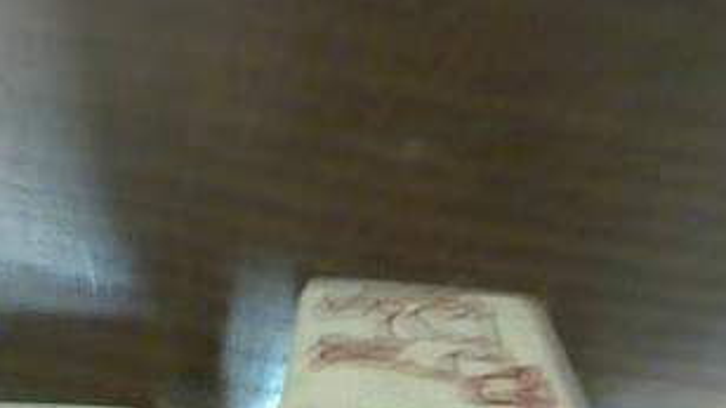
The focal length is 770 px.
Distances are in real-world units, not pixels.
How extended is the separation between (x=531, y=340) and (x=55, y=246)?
5.9 centimetres

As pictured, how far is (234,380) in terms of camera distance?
10.0 cm

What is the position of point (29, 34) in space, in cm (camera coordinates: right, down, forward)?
(-3.8, -1.9, 8.7)

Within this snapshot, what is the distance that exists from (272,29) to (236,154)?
0.01m

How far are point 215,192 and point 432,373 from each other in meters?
0.04

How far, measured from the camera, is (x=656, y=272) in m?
0.10

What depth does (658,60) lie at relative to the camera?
0.285ft

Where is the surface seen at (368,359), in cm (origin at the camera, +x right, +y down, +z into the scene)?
(0.1, 1.6, 7.8)

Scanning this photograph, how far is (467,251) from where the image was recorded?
0.309ft

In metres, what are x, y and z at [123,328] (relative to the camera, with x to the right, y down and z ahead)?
(-0.031, 0.016, 0.098)

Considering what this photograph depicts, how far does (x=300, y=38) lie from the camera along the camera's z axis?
0.09 meters

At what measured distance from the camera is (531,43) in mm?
87

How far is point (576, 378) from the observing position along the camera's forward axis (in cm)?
9.9

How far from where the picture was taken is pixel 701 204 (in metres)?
0.09

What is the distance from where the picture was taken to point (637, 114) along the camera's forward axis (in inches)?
3.50

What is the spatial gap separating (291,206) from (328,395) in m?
0.03

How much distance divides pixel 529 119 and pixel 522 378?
0.100 ft

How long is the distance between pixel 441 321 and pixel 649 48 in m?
0.04
